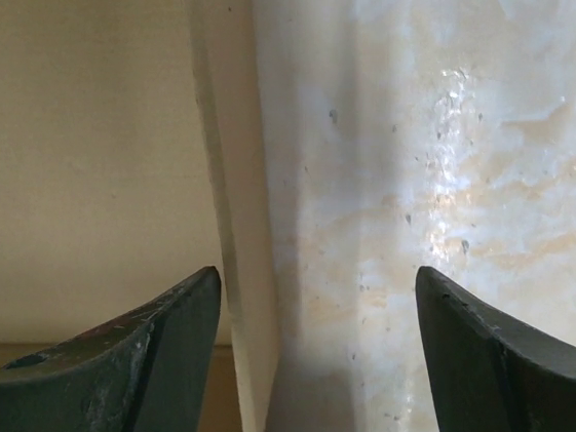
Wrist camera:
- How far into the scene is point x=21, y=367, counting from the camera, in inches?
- 2.9 in
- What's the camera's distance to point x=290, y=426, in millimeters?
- 251 mm
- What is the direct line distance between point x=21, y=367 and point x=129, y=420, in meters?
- 0.020 m
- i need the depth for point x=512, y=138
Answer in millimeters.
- 178 mm
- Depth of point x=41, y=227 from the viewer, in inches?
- 8.7 in
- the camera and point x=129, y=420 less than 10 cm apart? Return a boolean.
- True
